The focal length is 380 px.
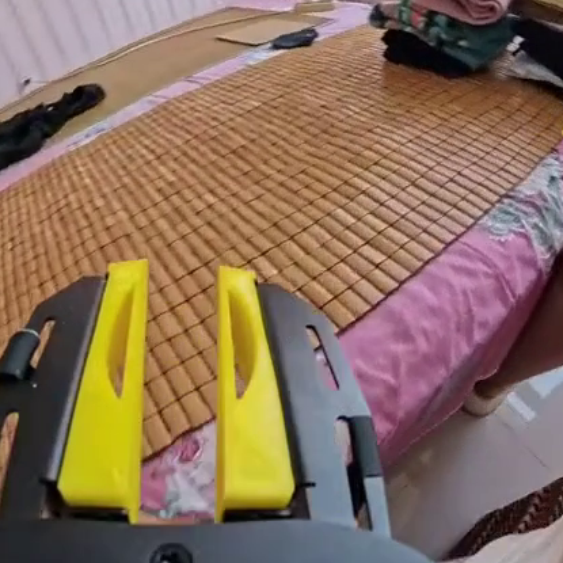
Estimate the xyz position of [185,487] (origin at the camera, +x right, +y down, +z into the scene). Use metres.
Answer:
(-0.106, 0.253, 0.419)

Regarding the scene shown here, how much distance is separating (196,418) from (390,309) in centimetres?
30.5

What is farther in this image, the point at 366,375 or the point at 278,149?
the point at 278,149

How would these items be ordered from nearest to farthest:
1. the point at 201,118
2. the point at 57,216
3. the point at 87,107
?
the point at 57,216 → the point at 201,118 → the point at 87,107

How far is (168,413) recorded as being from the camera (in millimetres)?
476

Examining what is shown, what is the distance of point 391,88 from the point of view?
1003 millimetres

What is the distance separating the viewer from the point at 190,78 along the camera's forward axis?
1.310m

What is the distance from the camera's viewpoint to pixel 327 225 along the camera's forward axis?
680mm

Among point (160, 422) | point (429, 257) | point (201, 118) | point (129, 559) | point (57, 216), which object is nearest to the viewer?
point (129, 559)

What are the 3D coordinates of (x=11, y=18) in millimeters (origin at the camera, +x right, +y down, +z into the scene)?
(-1467, -1543, 1482)

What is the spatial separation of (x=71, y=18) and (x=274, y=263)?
2235mm

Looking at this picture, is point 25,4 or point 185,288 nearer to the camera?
point 185,288

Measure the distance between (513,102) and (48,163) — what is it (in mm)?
1406

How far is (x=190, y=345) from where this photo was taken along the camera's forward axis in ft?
1.792

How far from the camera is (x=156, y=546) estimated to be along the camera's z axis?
0.155ft

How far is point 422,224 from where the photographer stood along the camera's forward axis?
65.0 centimetres

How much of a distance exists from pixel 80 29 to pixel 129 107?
1.231 meters

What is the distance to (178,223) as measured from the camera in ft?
2.430

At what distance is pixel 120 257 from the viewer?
69.3 cm

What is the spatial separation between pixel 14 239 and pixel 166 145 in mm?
481

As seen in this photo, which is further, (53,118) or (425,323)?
(53,118)

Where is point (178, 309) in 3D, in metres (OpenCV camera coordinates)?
(-0.162, 0.046, 0.592)

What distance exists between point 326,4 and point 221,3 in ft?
3.150
